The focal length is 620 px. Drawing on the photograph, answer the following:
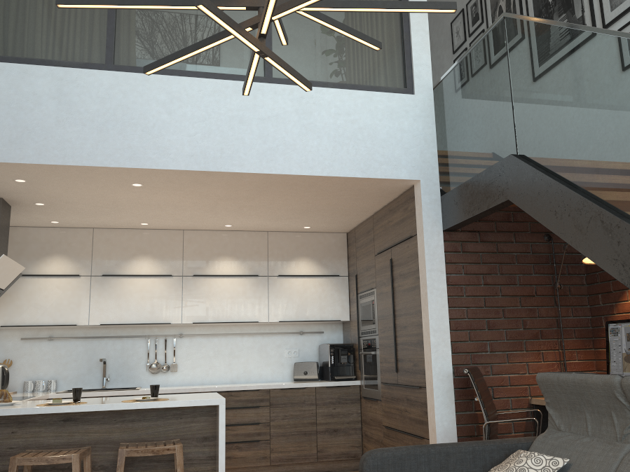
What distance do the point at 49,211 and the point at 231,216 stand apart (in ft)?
5.14

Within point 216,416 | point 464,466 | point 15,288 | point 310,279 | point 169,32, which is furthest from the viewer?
point 310,279

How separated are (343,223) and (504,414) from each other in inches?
97.8

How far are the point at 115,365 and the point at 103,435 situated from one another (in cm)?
222

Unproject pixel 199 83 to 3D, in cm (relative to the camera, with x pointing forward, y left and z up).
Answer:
(450, 84, 110)

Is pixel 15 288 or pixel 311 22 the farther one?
pixel 15 288

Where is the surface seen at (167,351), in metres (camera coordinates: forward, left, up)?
(6.40, 1.50, -1.18)

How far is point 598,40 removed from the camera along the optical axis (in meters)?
3.03

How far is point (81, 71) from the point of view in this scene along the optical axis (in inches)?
170

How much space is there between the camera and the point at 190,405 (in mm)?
4067

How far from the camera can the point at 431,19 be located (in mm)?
7973

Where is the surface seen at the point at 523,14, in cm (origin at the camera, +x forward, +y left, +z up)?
(582, -199, 211)

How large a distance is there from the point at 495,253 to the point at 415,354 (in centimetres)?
100

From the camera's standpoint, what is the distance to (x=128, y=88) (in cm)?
437

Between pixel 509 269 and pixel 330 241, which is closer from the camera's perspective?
pixel 509 269

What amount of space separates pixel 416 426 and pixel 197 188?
248 centimetres

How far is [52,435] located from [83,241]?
246cm

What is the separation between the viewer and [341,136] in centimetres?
466

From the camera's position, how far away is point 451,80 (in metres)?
4.68

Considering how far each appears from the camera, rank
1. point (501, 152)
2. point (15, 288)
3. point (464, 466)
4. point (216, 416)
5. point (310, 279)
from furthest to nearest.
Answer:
point (310, 279) > point (15, 288) > point (216, 416) > point (501, 152) > point (464, 466)

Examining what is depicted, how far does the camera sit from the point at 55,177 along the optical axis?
4.46 meters

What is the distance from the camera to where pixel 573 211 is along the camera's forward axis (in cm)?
315

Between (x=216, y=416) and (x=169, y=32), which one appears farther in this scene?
(x=169, y=32)
